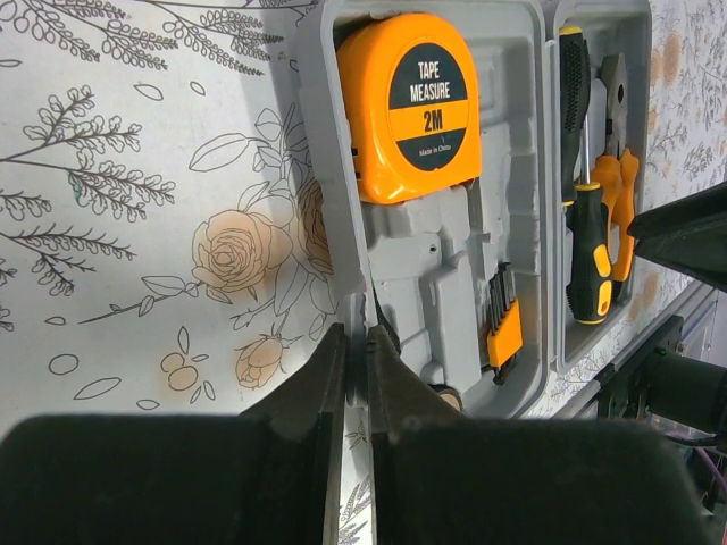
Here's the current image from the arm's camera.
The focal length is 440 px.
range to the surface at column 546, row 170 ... 206 mm
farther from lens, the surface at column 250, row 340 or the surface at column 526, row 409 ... the surface at column 526, row 409
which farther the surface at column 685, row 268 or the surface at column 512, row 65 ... the surface at column 685, row 268
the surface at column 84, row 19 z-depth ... 104 mm
